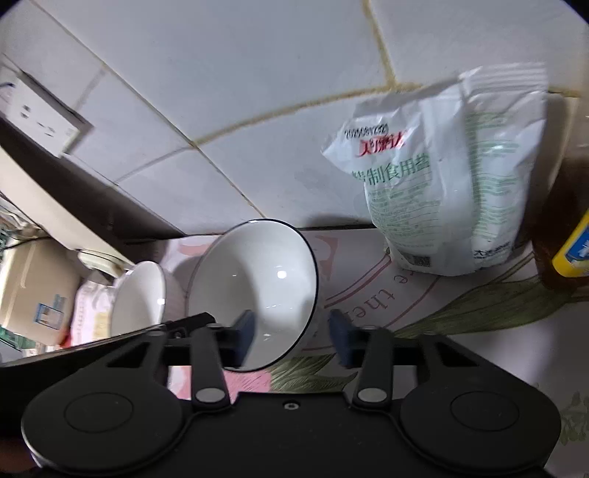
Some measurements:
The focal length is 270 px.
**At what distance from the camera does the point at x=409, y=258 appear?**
16.7 cm

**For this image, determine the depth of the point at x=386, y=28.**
8.5 cm

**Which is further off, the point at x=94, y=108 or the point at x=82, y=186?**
The point at x=82, y=186

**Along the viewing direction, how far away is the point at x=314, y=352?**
21.4 cm

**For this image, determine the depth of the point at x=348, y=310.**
21.7 cm

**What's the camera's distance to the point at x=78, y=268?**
44.5 cm

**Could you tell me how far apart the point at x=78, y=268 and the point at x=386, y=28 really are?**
61.7 cm

